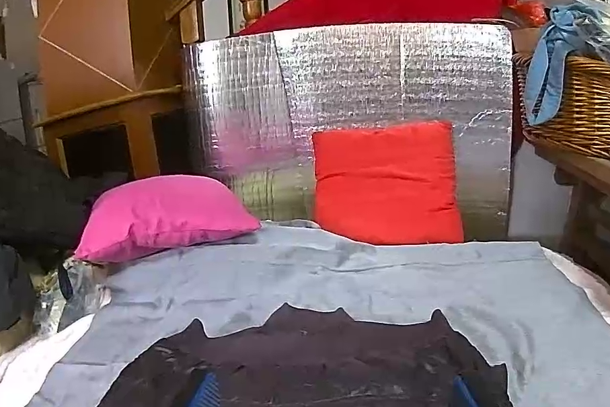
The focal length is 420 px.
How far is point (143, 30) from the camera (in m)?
1.030
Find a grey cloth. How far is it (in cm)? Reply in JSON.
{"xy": [363, 274], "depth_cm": 87.2}
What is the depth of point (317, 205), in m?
1.166
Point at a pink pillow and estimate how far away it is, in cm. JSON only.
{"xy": [161, 216], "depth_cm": 82.4}
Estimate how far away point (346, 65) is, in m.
1.144
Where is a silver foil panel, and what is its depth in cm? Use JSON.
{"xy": [350, 105], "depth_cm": 120.2}
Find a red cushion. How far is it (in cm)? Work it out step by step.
Position in the image: (387, 183)
Edge pixels: (314, 186), (456, 181)
Apparent size = √((456 - 314)² + (186 - 181)²) = 142 px
Physical size ≈ 40.6 cm
Depth = focal length × physical size / apparent size = 420 × 40.6 / 142 = 120.1 cm
